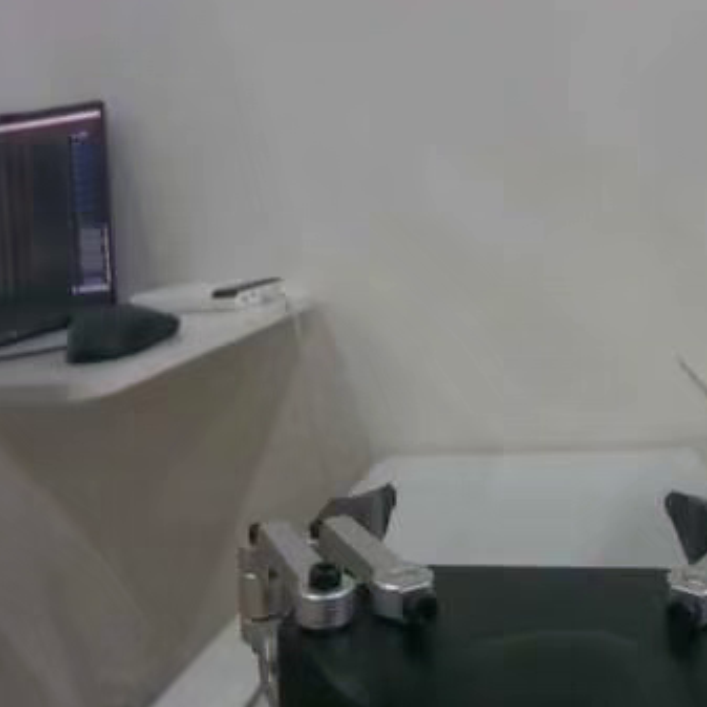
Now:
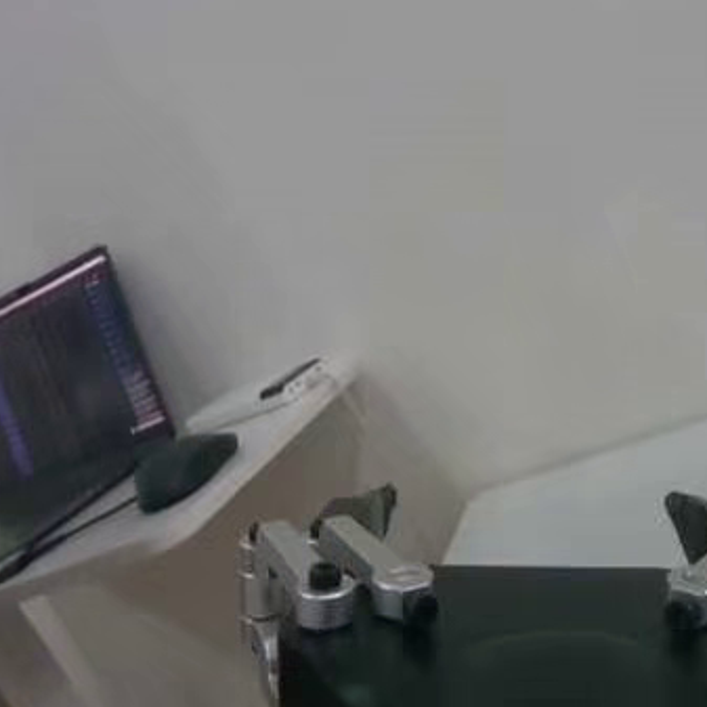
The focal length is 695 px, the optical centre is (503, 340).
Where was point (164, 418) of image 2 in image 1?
[109, 287]
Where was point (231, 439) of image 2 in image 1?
[173, 320]
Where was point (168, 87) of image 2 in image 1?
out of view
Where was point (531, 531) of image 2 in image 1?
[430, 499]
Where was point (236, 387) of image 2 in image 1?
[190, 280]
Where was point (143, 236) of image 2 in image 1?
[147, 106]
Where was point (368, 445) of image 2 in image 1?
[300, 376]
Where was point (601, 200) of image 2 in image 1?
[591, 216]
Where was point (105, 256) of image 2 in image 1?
[101, 113]
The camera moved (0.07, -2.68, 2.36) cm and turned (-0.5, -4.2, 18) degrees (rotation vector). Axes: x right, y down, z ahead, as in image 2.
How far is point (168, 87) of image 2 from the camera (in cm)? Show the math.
Same point in image 1: out of view, so can't triangulate
Estimated depth ≈ 80.9 cm
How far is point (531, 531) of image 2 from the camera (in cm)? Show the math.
Same point in image 1: (430, 499)
Lens distortion: small
With the camera's turn undone = (430, 499) rotated by (0.5, 4.2, -18) degrees = (532, 499)
Parallax in y = 499 - 531 = -32 px
Pixels from centre = 499 - 340 = 159 px
Depth = (focal length · move down - pixels from centre · move ahead) / parallax = (695 · (-2.68) - 159 · 2.36) / (-32) = (-1862.6 - 375.24) / (-32) = -2237.84 / (-32) = 69.9 cm
